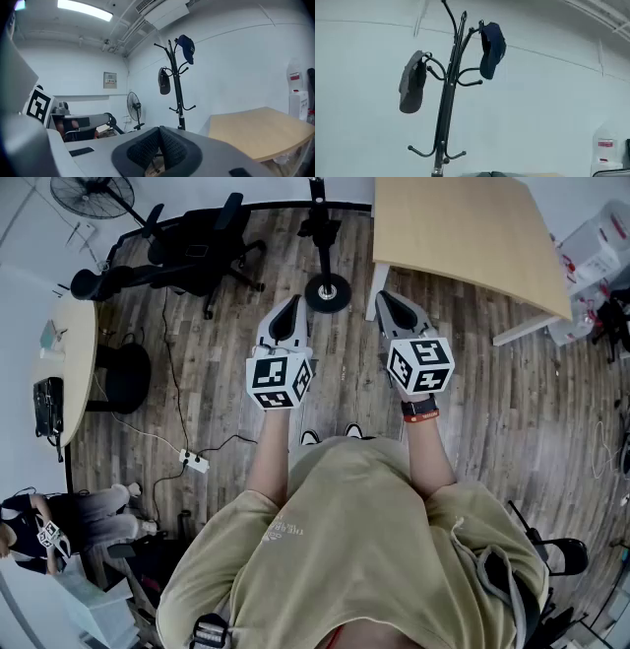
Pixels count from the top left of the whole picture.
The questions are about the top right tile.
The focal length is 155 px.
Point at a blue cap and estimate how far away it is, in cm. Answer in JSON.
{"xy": [491, 46], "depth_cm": 67.1}
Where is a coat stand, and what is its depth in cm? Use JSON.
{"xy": [448, 97], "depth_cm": 66.6}
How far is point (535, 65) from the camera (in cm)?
179.4
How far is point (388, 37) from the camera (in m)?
1.464
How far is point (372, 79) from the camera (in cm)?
135.3
